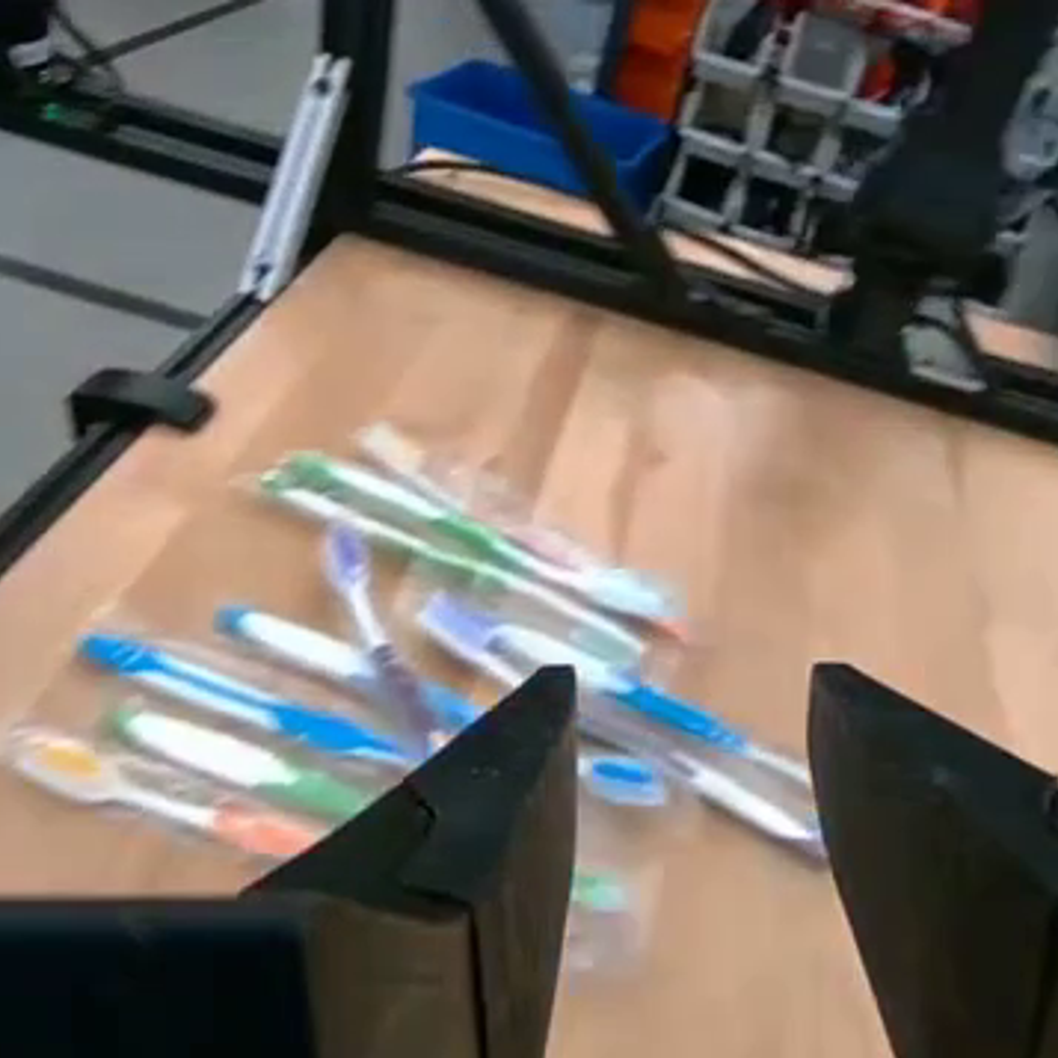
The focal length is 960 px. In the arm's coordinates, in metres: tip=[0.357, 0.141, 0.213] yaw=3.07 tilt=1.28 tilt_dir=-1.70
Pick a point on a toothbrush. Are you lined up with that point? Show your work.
Toothbrush: at (128, 656)
Spot straight below the gripper: below the image
Gap right in the image ~ -0.146 m
Gap up in the image ~ 0.172 m
Image right, in the arm's axes = (cos(yaw), sin(yaw)) = (cos(3.07), sin(3.07)) = (-0.997, 0.072)
Image up, in the arm's axes = (-sin(yaw), cos(yaw)) = (-0.072, -0.997)
Move = gap right * image right + gap up * image up = -0.146 * (-0.997, 0.072) + 0.172 * (-0.072, -0.997) = (0.133, -0.182) m
New position = tip + move = (0.357, 0.141) + (0.133, -0.182) = (0.490, -0.041) m
Length of the move = sqrt(0.133**2 + (-0.182)**2) = 0.225 m
Lined up (within 0.02 m)? 0.225 >= 0.02, so no
